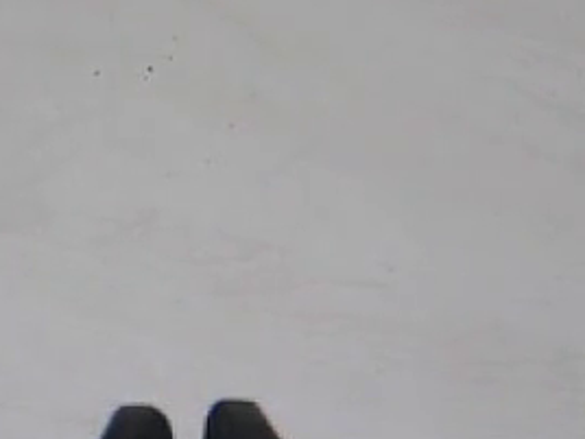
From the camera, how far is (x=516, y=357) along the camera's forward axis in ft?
0.994

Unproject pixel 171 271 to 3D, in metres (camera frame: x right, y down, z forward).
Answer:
(-0.034, 0.015, 0.297)

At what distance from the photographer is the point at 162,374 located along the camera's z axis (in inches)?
11.28

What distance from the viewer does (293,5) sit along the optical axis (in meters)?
0.334

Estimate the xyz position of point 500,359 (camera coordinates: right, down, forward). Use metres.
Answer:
(0.056, 0.038, 0.302)

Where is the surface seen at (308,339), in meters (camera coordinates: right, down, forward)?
(0.004, 0.033, 0.296)

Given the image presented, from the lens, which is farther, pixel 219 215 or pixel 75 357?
pixel 219 215

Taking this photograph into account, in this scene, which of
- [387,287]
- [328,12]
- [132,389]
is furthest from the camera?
[328,12]

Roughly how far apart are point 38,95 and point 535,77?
14.9cm

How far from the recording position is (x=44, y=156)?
0.998ft

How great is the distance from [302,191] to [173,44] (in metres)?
0.060

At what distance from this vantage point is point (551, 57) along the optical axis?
1.114 feet

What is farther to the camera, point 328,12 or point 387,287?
point 328,12

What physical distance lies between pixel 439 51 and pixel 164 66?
83 mm

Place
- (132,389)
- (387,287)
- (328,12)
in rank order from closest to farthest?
(132,389) → (387,287) → (328,12)

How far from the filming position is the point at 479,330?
304 millimetres

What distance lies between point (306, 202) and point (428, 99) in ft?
0.166

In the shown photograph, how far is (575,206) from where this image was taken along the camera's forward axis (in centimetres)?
32.2

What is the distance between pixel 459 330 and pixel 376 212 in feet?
0.131

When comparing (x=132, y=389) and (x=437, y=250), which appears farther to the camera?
(x=437, y=250)

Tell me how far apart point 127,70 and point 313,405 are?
4.42 inches

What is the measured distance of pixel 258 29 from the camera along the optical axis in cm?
32.9

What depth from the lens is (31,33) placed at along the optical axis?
0.318 metres
